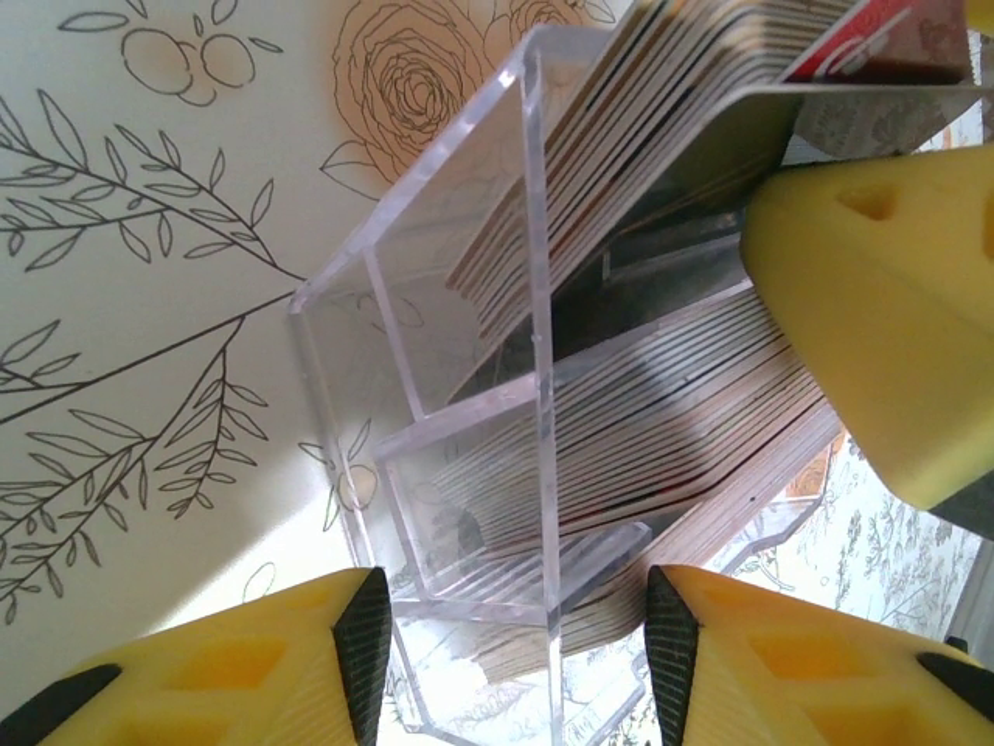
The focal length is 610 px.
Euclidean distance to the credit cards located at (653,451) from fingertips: 3 cm.
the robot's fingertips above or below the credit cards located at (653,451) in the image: Below.
